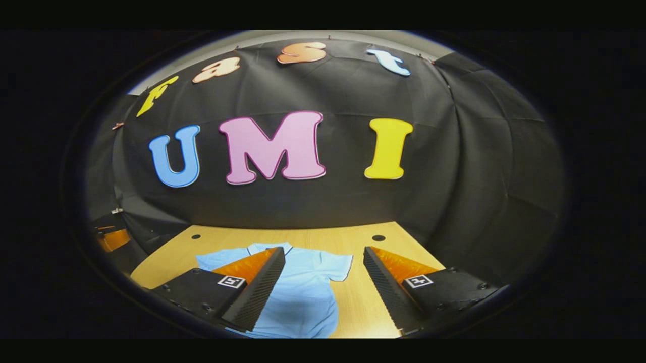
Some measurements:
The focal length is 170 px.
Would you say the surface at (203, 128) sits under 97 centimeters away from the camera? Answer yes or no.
yes
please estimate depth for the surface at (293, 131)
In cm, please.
56.8
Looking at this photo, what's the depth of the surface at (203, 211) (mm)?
613
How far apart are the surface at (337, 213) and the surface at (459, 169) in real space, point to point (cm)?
78.1
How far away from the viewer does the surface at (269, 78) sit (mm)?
484
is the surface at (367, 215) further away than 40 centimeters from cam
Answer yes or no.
yes
